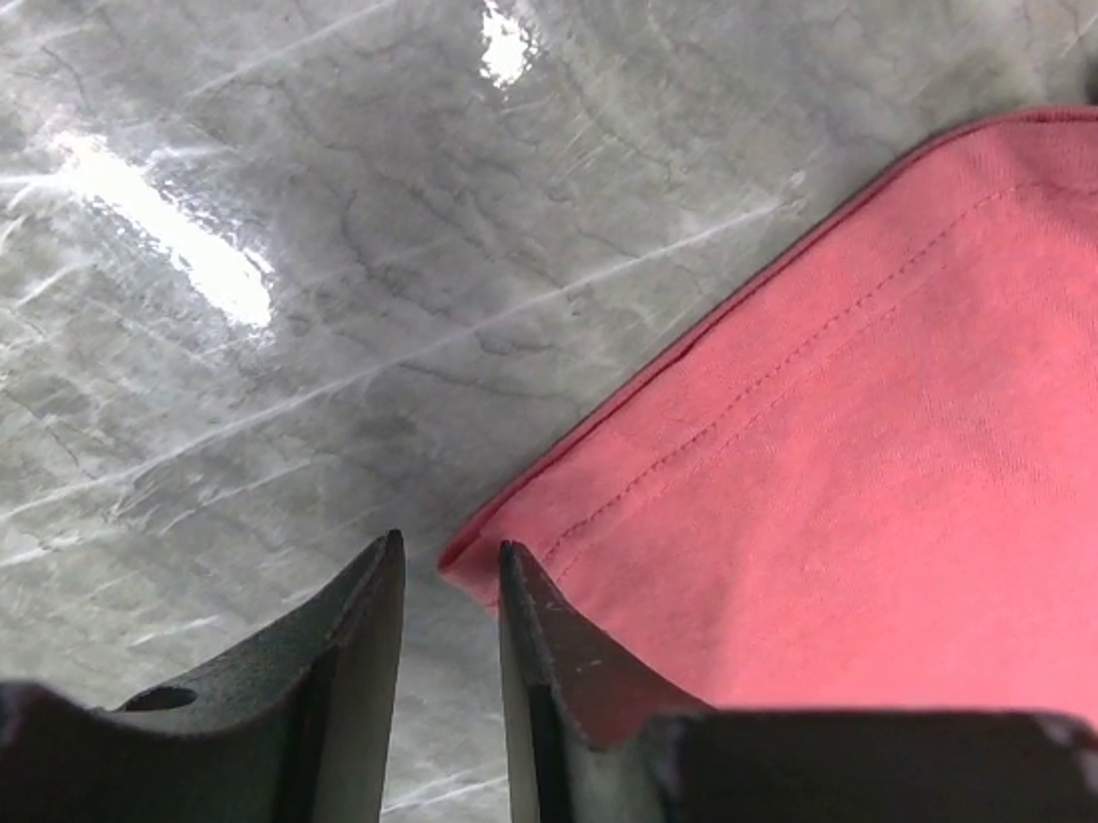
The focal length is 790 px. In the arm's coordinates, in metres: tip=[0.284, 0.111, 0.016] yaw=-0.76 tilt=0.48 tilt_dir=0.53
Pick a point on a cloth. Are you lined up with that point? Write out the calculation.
Cloth: at (852, 498)
Where the gripper would land: (446, 537)
Error right in the picture ~ 0.086 m
Error up in the picture ~ 0.002 m
Picture right, in the arm's axes = (cos(yaw), sin(yaw)) = (cos(-0.76), sin(-0.76)) = (0.725, -0.689)
Picture up, in the arm's axes = (-sin(yaw), cos(yaw)) = (0.689, 0.725)
Move = error right * picture right + error up * picture up = 0.086 * (0.725, -0.689) + 0.002 * (0.689, 0.725) = (0.064, -0.058) m
Goal = tip + move = (0.284, 0.111) + (0.064, -0.058) = (0.348, 0.053) m
Length of the move = sqrt(0.064**2 + (-0.058)**2) = 0.086 m
Lined up (within 0.02 m)? 0.086 >= 0.02, so no
